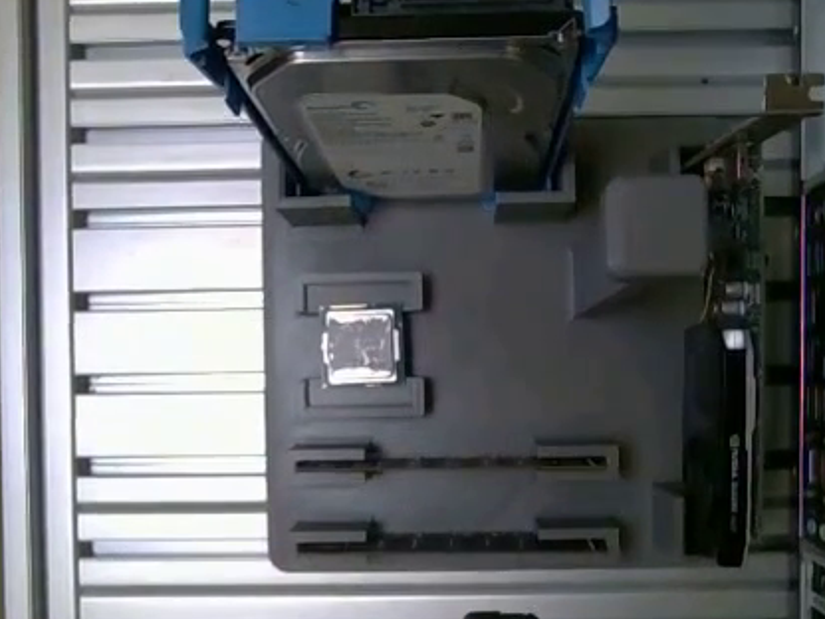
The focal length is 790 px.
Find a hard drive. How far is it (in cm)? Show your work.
Position in the image: (391, 90)
Opposite edges: (223, 87), (588, 87)
Size in the image = 588 - 223 = 365 px
Physical size: about 11.0 cm
Depth = focal length * physical size / size in the image = 790 * 11.0 / 365 = 23.8 cm
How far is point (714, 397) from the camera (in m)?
0.296
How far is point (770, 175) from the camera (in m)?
0.363
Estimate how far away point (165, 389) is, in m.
0.370
